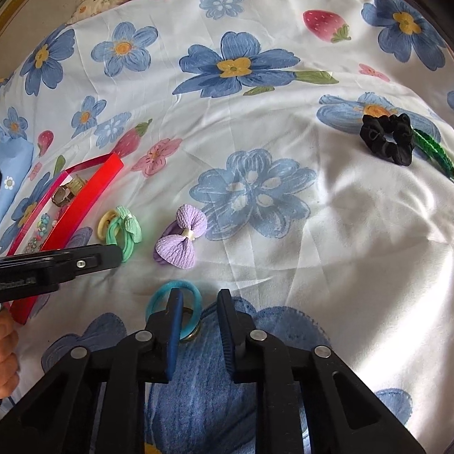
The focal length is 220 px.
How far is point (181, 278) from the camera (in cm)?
14.1
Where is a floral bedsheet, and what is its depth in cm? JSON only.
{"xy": [231, 109], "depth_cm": 25.5}
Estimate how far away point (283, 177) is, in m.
0.164
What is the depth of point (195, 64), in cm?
37.9
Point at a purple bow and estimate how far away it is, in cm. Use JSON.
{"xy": [175, 249], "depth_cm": 14.5}
